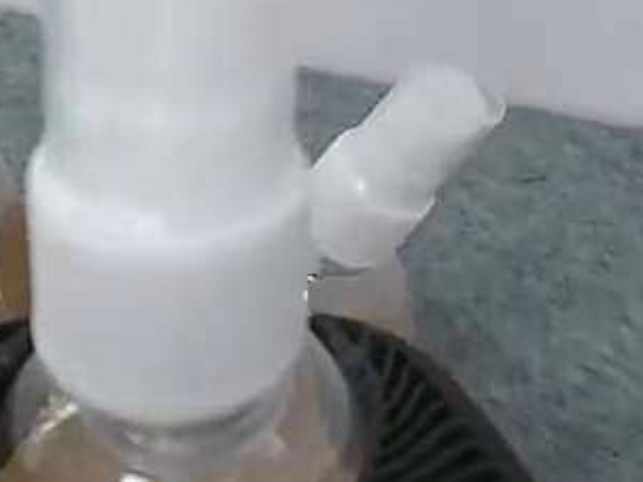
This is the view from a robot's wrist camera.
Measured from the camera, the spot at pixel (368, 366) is 11.7 cm away.
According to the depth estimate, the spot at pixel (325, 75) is 41.1 cm from the camera.
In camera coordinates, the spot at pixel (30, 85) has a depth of 36.6 cm.
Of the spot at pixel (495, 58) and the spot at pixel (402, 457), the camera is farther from the spot at pixel (495, 58).
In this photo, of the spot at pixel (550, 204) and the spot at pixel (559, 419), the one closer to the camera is the spot at pixel (559, 419).
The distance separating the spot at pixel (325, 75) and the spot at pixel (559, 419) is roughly 17.8 cm.
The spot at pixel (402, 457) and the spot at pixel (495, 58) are 32.5 cm apart.
